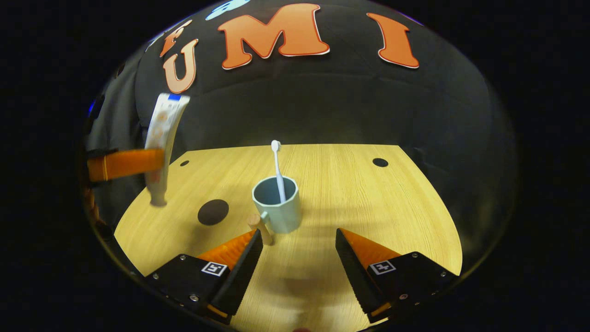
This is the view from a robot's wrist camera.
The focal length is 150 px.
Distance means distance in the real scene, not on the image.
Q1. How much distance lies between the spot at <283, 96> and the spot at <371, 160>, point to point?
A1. around 14.2 inches

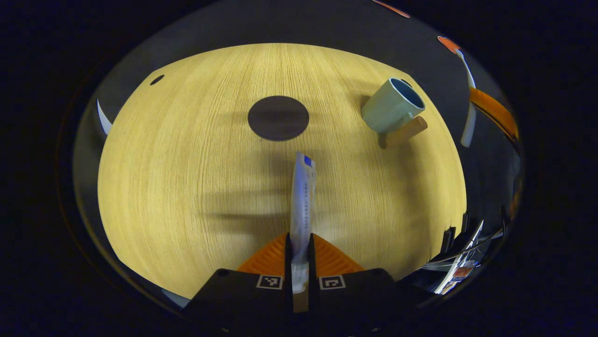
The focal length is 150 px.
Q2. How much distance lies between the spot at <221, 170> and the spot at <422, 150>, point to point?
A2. around 14.5 inches

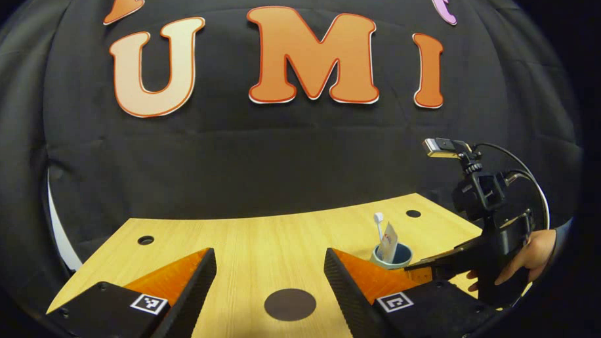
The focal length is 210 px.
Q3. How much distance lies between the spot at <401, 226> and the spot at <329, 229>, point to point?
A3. around 9.7 inches

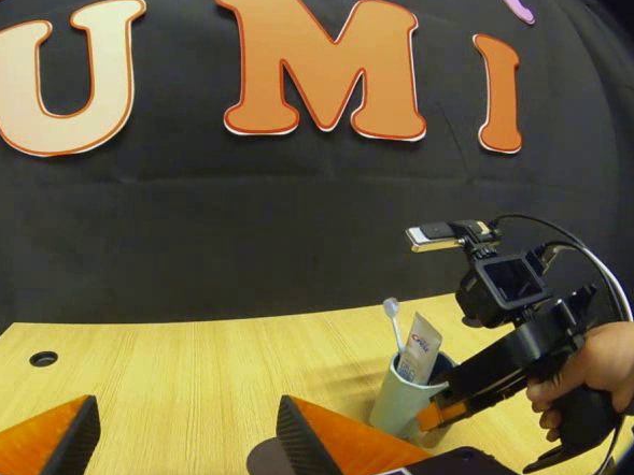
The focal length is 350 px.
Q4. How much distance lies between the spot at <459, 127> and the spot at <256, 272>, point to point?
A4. around 21.7 inches

